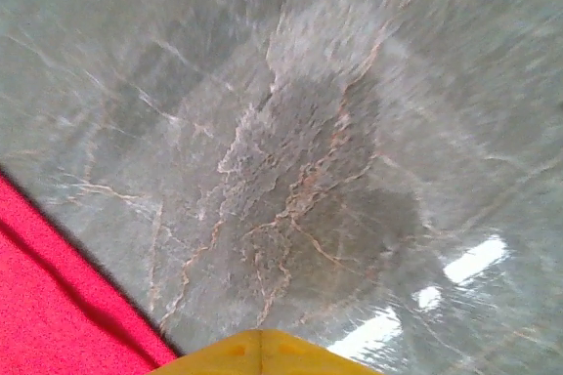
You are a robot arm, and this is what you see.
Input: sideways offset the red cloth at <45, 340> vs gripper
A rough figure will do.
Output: 75 mm to the left.
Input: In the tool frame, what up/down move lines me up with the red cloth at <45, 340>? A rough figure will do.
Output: 26 mm down.
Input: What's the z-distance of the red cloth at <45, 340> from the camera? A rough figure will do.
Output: 129 mm.
